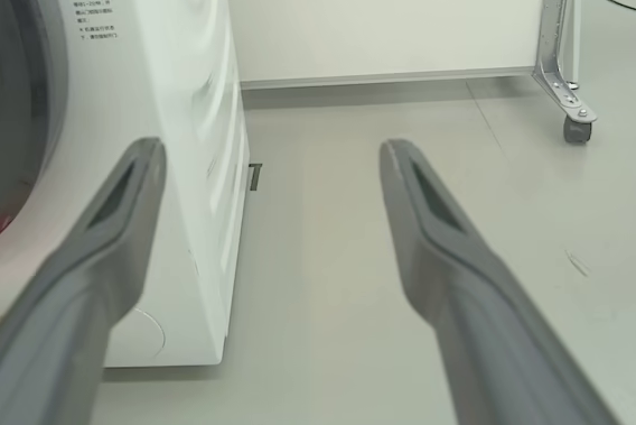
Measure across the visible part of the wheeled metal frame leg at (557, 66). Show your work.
Real size: about 24.3 cm
Endpoints: (543, 8), (576, 143)
Size in pixels = sqrt((576 - 543)^2 + (143 - 8)^2) = 139 px
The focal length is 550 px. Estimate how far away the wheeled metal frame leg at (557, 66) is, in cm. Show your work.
Distance from the camera = focal length * real size / size in pixels = 550 * 24.3 / 139 = 96.2 cm
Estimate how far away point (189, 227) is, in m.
0.501
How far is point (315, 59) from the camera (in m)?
1.028
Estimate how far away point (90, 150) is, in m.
0.459
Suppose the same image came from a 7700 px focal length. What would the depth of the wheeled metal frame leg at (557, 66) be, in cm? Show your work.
Distance from the camera = focal length * real size / size in pixels = 7700 * 24.3 / 139 = 1346.1 cm
